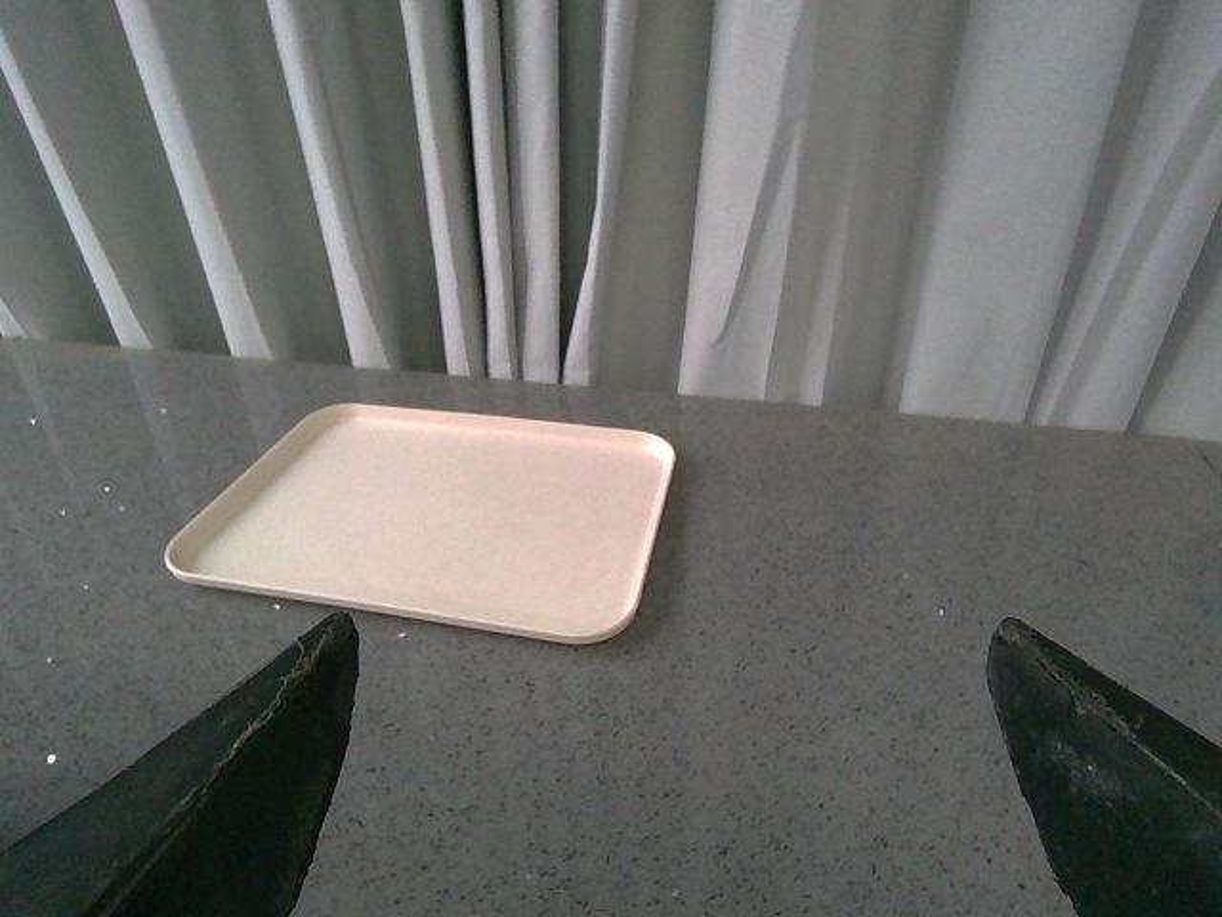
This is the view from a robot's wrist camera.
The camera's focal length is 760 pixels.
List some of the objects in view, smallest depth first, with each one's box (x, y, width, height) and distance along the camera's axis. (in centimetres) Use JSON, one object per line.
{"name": "beige plastic tray", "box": [164, 405, 510, 239], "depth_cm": 51.4}
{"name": "gray curtain", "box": [0, 0, 1222, 439], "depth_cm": 53.0}

